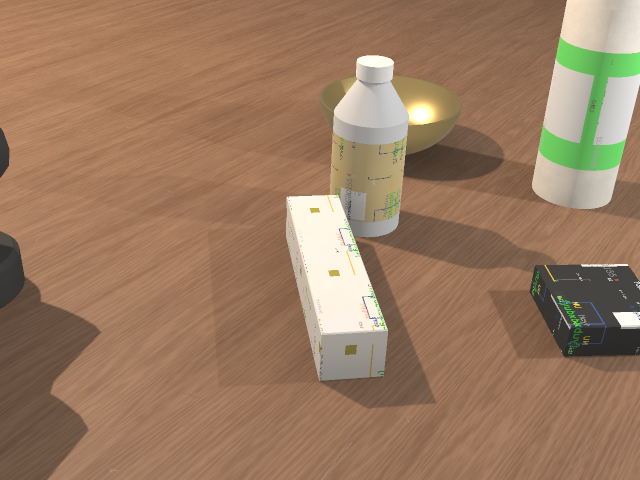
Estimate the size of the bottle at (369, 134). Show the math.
Real span ≈ 15.3 cm
Endpoints: (361, 236), (376, 56)
Apparent span = sqrt((376 - 361)^2 + (236 - 56)^2) = 181 px
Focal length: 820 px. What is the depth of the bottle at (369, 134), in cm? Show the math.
Depth = focal length * real span / apparent span = 820 * 15.3 / 181 = 69.3 cm
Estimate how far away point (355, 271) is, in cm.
58.7
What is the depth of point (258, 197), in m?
0.76
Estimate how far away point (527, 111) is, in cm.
97.9
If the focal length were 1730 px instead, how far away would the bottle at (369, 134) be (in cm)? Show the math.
Depth = focal length * real span / apparent span = 1730 * 15.3 / 181 = 146.2 cm
